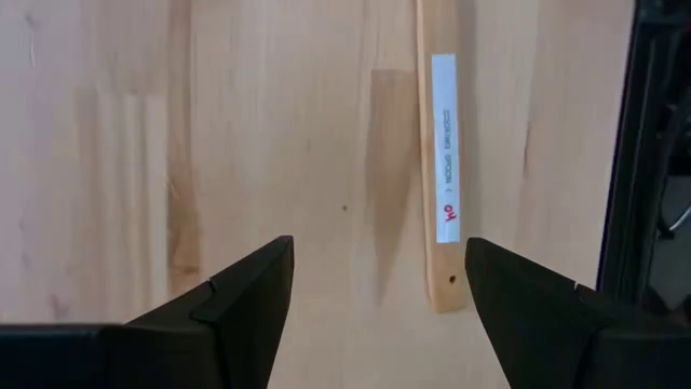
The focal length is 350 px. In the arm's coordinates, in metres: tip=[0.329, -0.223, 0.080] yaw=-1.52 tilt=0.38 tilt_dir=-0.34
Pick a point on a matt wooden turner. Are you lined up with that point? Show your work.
Matt wooden turner: pixel (443, 172)
Spot straight below the gripper: (348, 234)
Gap right in the picture ≈ 0.046 m
Gap up in the picture ≈ 0.032 m
Picture right, in the arm's axes = (cos(yaw), sin(yaw)) = (cos(-1.52), sin(-1.52)) = (0.051, -0.999)
Picture up, in the arm's axes = (-sin(yaw), cos(yaw)) = (0.999, 0.051)
Move = gap right × picture right + gap up × picture up = 0.046 × (0.051, -0.999) + 0.032 × (0.999, 0.051) = (0.034, -0.044) m
New position = tip + move = (0.329, -0.223) + (0.034, -0.044) = (0.363, -0.267) m
Length of the move = √(0.034² + (-0.044)²) = 0.056 m
Lined up (within 0.02 m)? 0.056 ≥ 0.02, so no
